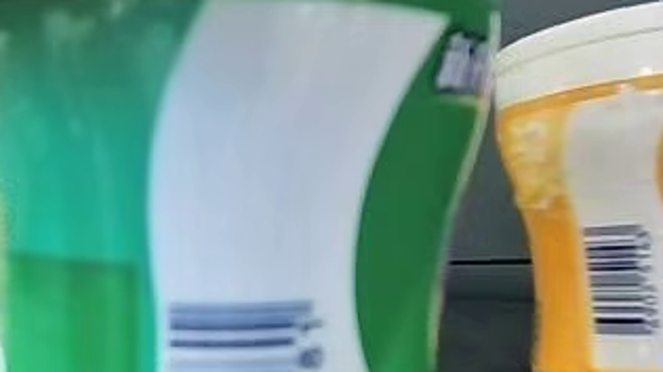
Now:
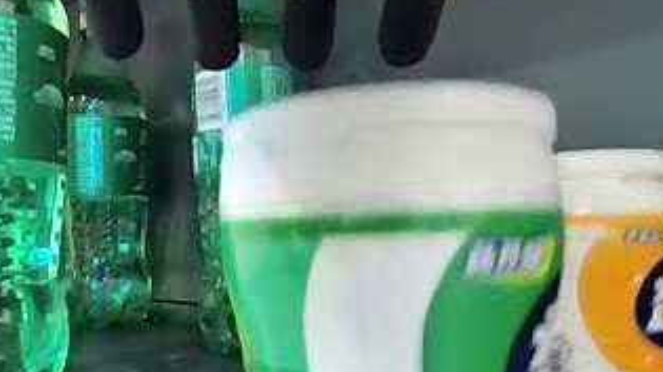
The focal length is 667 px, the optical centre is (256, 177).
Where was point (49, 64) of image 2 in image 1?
out of view
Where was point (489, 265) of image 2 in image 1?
moved
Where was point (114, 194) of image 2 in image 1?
hidden
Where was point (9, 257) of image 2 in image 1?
out of view
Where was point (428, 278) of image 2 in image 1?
moved
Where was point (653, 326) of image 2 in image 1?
out of view
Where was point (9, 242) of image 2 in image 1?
out of view
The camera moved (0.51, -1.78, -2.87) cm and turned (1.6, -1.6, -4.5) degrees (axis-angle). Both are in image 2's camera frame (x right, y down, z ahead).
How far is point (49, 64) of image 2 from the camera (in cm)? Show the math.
Same point in image 1: out of view, so can't triangulate
Depth by eye ≈ 26.2 cm
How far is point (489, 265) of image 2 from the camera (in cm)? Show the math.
Same point in image 1: it moved, so can't triangulate
Depth by eye ≈ 7.4 cm
